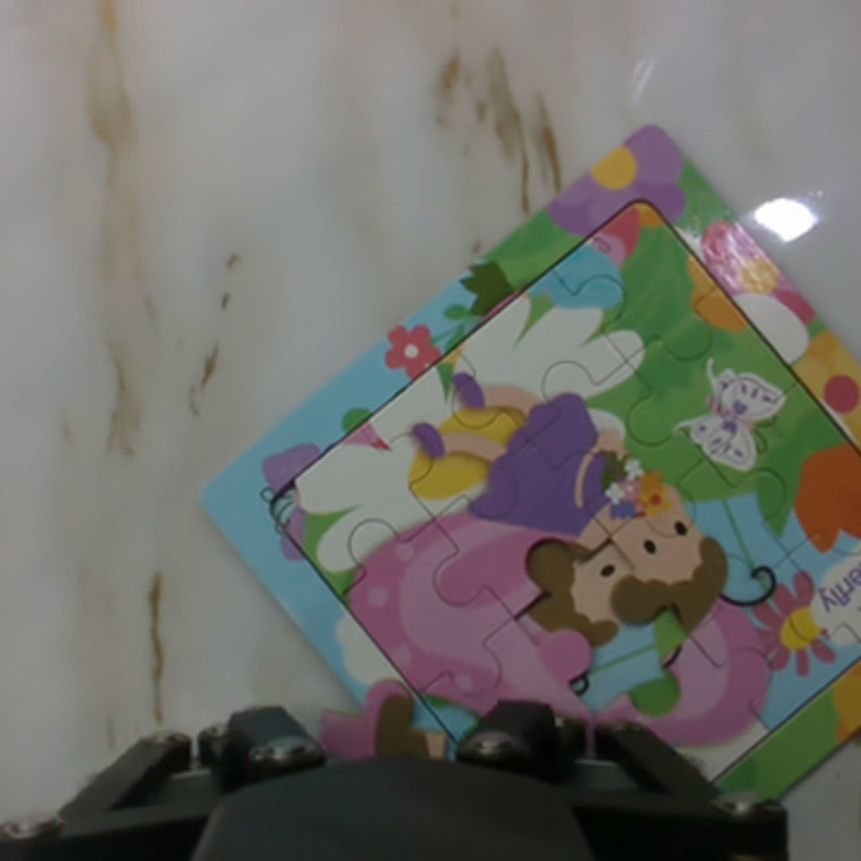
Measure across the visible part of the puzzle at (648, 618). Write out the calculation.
Actual size ≈ 14.6 cm
Edge pixels: (406, 326), (786, 785)
Size in the image = √((786 - 406)² + (785 - 326)²) = 596 px
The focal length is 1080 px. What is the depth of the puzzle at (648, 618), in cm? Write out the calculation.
Distance from the camera = focal length · actual size / size in the image = 1080 · 14.6 / 596 = 26.5 cm
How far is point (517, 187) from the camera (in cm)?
27.4
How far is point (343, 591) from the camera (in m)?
0.264
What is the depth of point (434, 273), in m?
0.273
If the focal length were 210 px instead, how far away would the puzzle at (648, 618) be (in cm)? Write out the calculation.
Distance from the camera = focal length · actual size / size in the image = 210 · 14.6 / 596 = 5.1 cm
